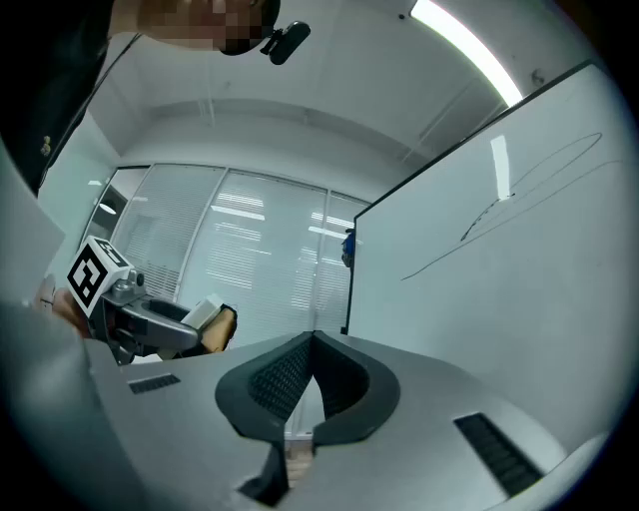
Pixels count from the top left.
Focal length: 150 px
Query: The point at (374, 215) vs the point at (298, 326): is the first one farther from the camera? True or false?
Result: False
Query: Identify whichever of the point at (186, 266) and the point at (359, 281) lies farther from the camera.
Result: The point at (186, 266)
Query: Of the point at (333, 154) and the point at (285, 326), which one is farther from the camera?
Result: The point at (333, 154)
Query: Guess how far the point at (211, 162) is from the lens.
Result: 121.6 centimeters
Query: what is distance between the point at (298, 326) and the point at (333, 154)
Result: 184.7 centimeters
